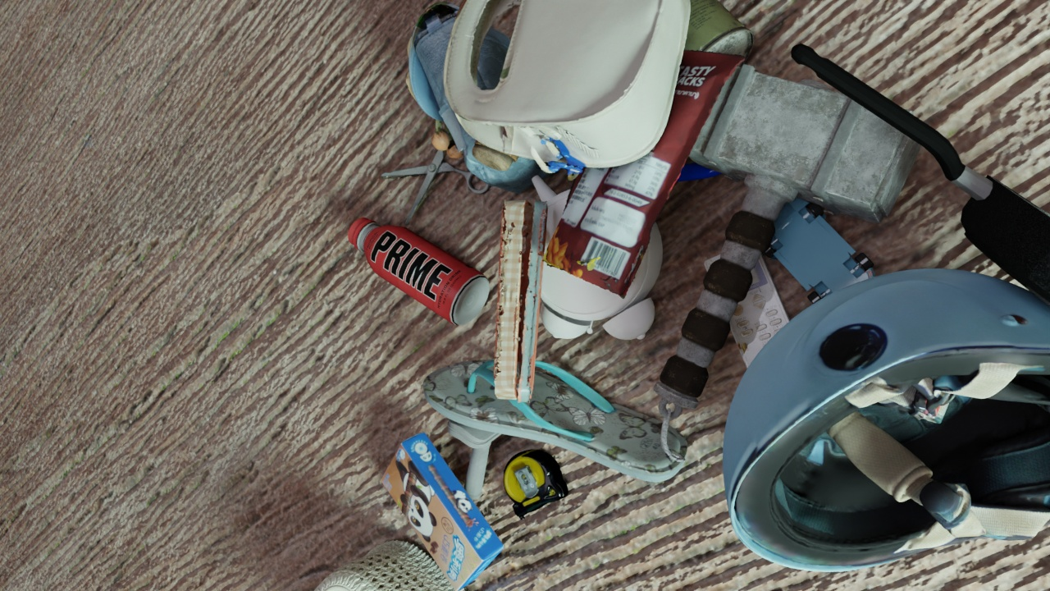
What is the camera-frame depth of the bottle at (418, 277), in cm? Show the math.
Opposite edges: (349, 228), (483, 308)
Actual span parallel to the image plane ~ 17.2 cm
Apparent span = sqrt((483 - 349)**2 + (308 - 228)**2) = 156 px
Focal length ~ 750 px
Distance = focal length * actual span / apparent span = 750 * 17.2 / 156 = 82.7 cm
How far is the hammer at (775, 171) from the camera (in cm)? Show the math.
Opposite edges: (835, 93), (665, 430)
Actual span parallel to the image plane ~ 31.5 cm
Apparent span = sqrt((835 - 665)**2 + (430 - 93)**2) = 377 px
Distance = focal length * actual span / apparent span = 750 * 31.5 / 377 = 62.7 cm
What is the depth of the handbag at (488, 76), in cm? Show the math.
Opposite edges: (447, 3), (489, 186)
Actual span parallel to the image plane ~ 18.9 cm
Apparent span = sqrt((489 - 447)**2 + (186 - 3)**2) = 188 px
Distance = focal length * actual span / apparent span = 750 * 18.9 / 188 = 75.4 cm
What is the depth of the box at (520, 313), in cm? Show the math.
Opposite edges: (525, 200), (511, 401)
Actual span parallel to the image plane ~ 18.2 cm
Apparent span = sqrt((525 - 511)**2 + (401 - 200)**2) = 201 px
Distance = focal length * actual span / apparent span = 750 * 18.2 / 201 = 67.9 cm
